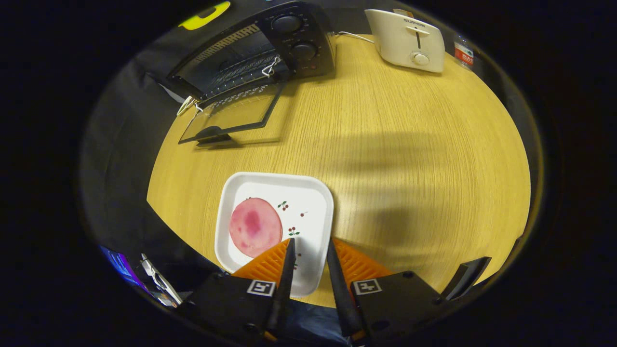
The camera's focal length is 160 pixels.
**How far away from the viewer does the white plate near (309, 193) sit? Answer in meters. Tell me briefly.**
In this image, the depth of the white plate near (309, 193) is roughly 0.181 m.

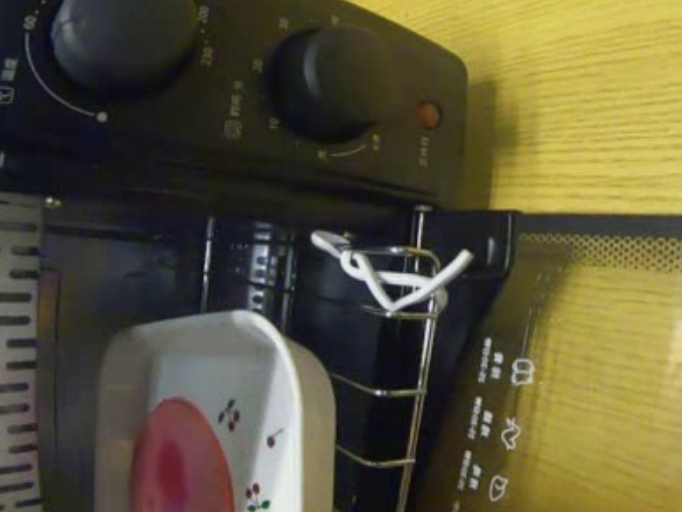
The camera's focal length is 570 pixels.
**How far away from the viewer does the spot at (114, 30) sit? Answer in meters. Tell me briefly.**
In this image, the depth of the spot at (114, 30) is roughly 0.117 m.

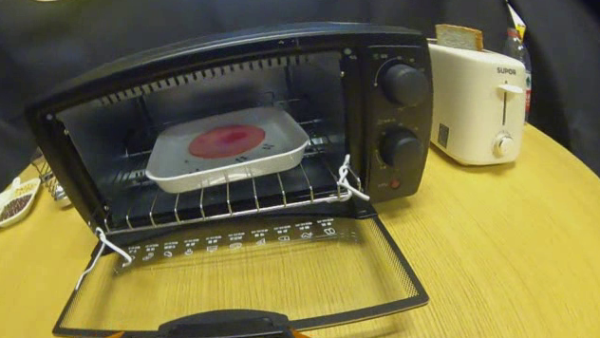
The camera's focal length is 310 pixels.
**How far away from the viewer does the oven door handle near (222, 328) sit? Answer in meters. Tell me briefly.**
In this image, the depth of the oven door handle near (222, 328) is roughly 0.162 m.

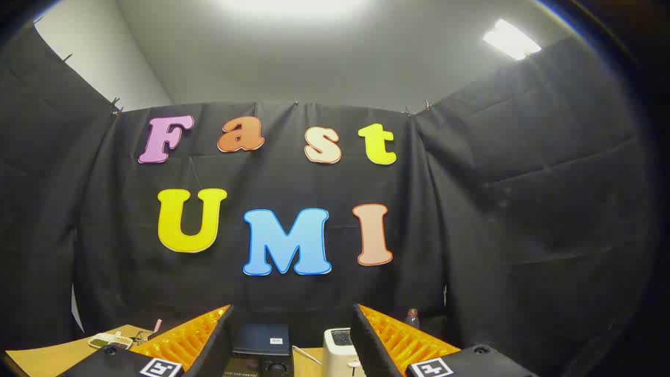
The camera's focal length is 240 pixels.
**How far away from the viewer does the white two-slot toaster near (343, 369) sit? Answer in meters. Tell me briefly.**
In this image, the depth of the white two-slot toaster near (343, 369) is roughly 0.403 m.

